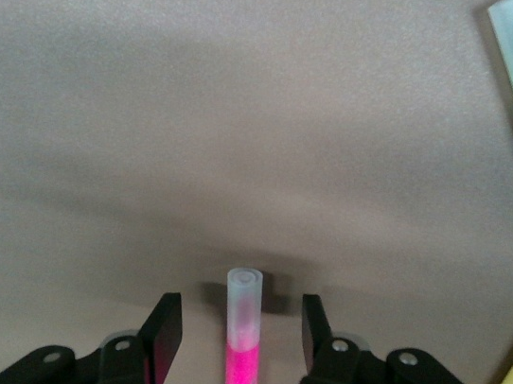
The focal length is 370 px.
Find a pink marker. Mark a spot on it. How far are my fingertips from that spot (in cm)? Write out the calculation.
Where the fingertips would meet: at (240, 327), depth ≈ 16.4 cm
Pink marker: at (245, 282), depth ≈ 15.9 cm
Ahead = object depth − fingertip depth = 15.9 − 16.4 = -0.5 cm
Right of the fingertips ≈ 0.2 cm
Down from the fingertips ≈ -2.2 cm
Straight-line distance = √(ahead² + right² + down²) = √((-0.5)² + 0.2² + (-2.2)²) = 2.3 cm
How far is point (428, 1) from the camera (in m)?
0.125
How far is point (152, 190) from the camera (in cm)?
15.7
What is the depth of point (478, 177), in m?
0.144
